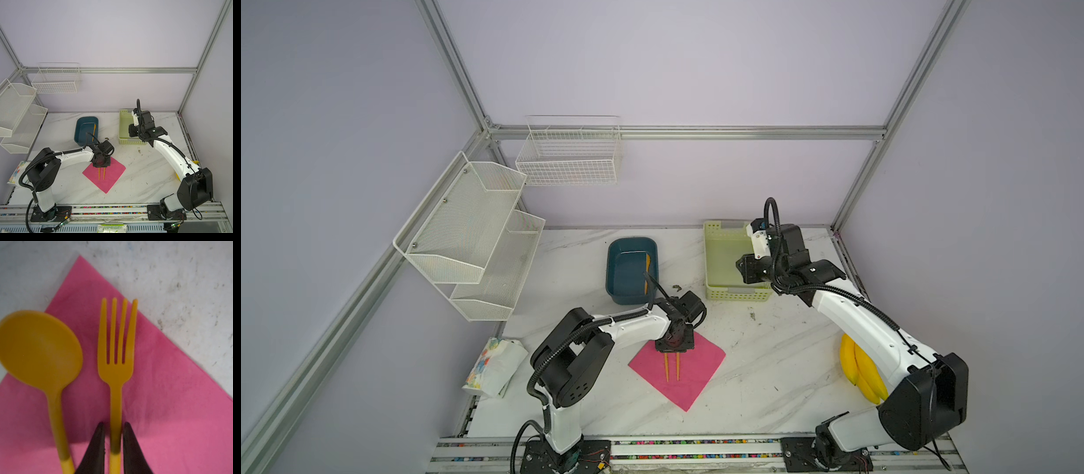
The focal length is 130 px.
The distance separating the orange spoon @ (39, 348) from the fingertips is 72 mm.
The horizontal offset in the image from the tool tip to the pink paper napkin @ (184, 402) is 52 mm to the right.
To center the orange fork @ (116, 373) on the tool axis, the gripper moves 1 mm to the right and 42 mm up.
Along the gripper's pointing direction, the pink paper napkin @ (184, 402) lies ahead of the fingertips by 10 mm.
Only counting the approach direction, the orange fork @ (116, 373) is forward of the fingertip plane by 8 mm.
